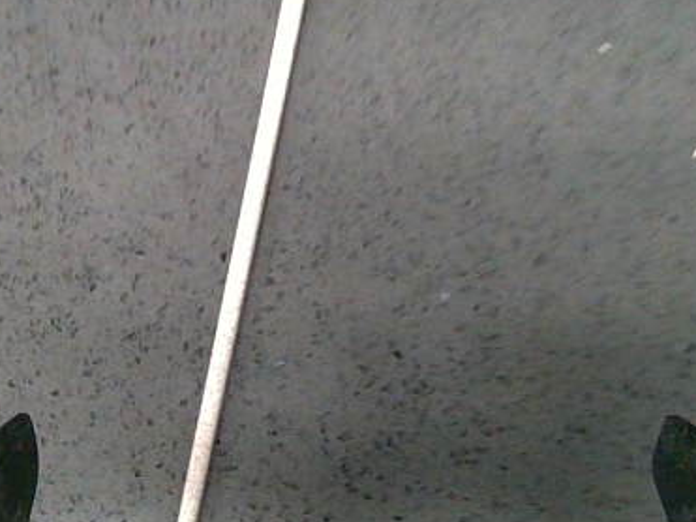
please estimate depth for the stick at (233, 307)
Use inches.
~8.8 in.
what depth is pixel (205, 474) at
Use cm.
~21.3 cm.
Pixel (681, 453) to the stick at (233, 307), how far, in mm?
~146 mm.
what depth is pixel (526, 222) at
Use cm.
~23.5 cm.
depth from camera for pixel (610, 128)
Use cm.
~24.3 cm.
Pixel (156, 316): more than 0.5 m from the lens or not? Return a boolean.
False
